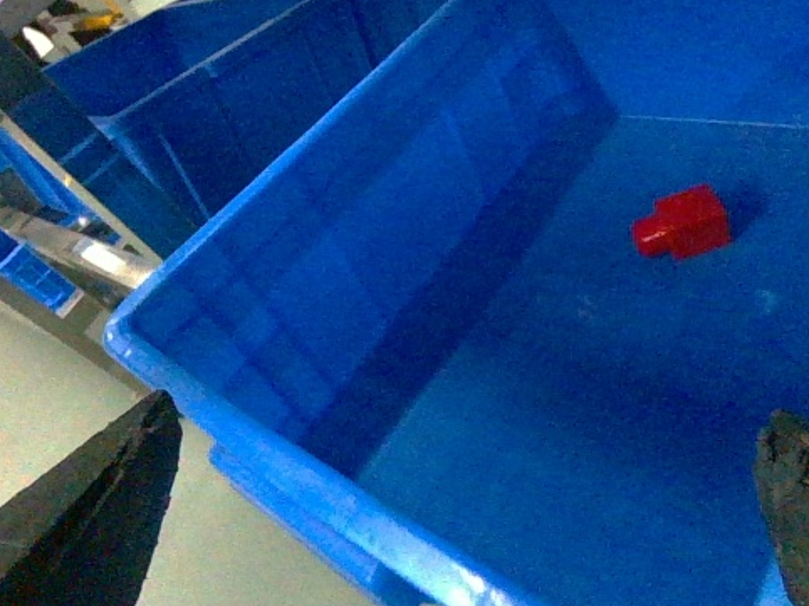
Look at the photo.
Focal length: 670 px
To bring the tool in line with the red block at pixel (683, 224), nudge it right.
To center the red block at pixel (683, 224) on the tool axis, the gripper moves 6.4 in to the right and 5.8 in down.
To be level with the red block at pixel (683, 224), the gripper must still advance 11.7 in.
